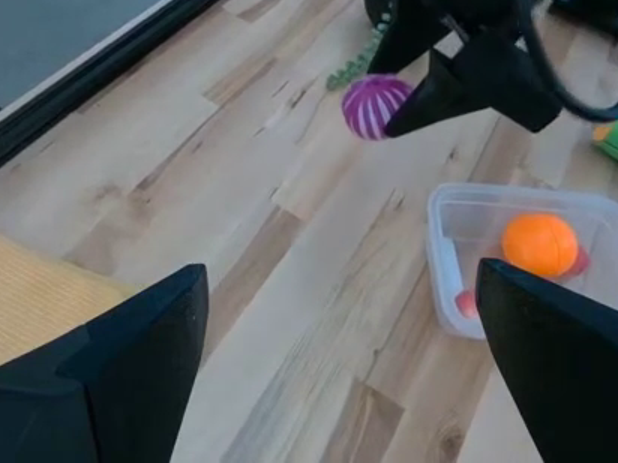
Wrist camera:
Project the centers of the toy orange at column 539, row 240 and the ball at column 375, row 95 onto the image's horizontal axis. Which end of the resulting interval, right or left, comes from the toy orange at column 539, row 240?
=> Right
From the camera's view, the toy orange at column 539, row 240 is not on which side of the ball: right or left?
=> Left
Ranking the objects by how close they appear to the image's bottom edge, closest first, does the toy orange at column 539, row 240 rank above the ball?
=> Yes
Suppose the wrist-camera picture is spun 180 degrees. Of the toy orange at column 539, row 240 or the ball, which ends up closer to the image's bottom?
=> The ball
